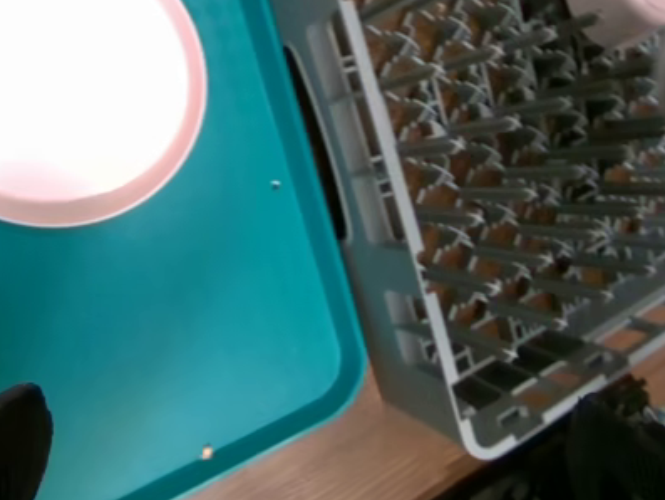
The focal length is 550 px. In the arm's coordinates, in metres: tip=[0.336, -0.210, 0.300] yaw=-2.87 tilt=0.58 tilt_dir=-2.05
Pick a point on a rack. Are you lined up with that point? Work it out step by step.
Rack: at (545, 237)
Going straight down, the gripper lands at: (129, 250)
Offset right in the picture ≈ 0.343 m
Offset up in the picture ≈ 0.004 m
Picture right, in the arm's axes = (cos(yaw), sin(yaw)) = (cos(-2.87), sin(-2.87)) = (-0.963, -0.268)
Picture up, in the arm's axes = (-sin(yaw), cos(yaw)) = (0.268, -0.963)
Move = offset right × picture right + offset up × picture up = 0.343 × (-0.963, -0.268) + 0.004 × (0.268, -0.963) = (-0.329, -0.096) m
Goal = tip + move = (0.336, -0.210) + (-0.329, -0.096) = (0.007, -0.306) m
Distance to move = √((-0.329)² + (-0.096)²) = 0.343 m
Lined up (within 0.02 m)? 0.343 ≥ 0.02, so no
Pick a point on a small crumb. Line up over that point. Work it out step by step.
Small crumb: at (206, 453)
Going straight down, the gripper lands at: (129, 250)
Offset right in the picture ≈ 0.053 m
Offset up in the picture ≈ -0.152 m
Picture right, in the arm's axes = (cos(yaw), sin(yaw)) = (cos(-2.87), sin(-2.87)) = (-0.963, -0.268)
Picture up, in the arm's axes = (-sin(yaw), cos(yaw)) = (0.268, -0.963)
Move = offset right × picture right + offset up × picture up = 0.053 × (-0.963, -0.268) + (-0.152) × (0.268, -0.963) = (-0.092, 0.132) m
Goal = tip + move = (0.336, -0.210) + (-0.092, 0.132) = (0.244, -0.078) m
Distance to move = √((-0.092)² + 0.132²) = 0.161 m
Already lined up (within 0.02 m)? 0.161 ≥ 0.02, so no
